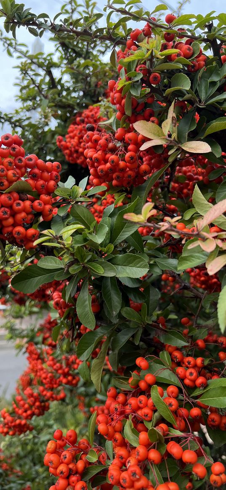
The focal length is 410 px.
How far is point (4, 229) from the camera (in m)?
0.228
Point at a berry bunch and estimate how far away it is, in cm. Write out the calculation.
Pixel: (116, 157)
Edge pixels: (86, 148), (163, 163)
Apparent size = sqrt((163 - 86)^2 + (163 - 148)^2) = 78 px
Physical size: about 5.0 cm
Depth = focal length * physical size / apparent size = 410 * 5.0 / 78 = 26.3 cm
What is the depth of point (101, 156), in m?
0.260
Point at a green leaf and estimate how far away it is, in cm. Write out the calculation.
Pixel: (99, 366)
Edge pixels: (95, 388), (106, 338)
Apparent size = sqrt((106 - 95)^2 + (388 - 338)^2) = 51 px
Physical size: about 3.1 cm
Depth = focal length * physical size / apparent size = 410 * 3.1 / 51 = 24.9 cm
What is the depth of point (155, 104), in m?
0.258
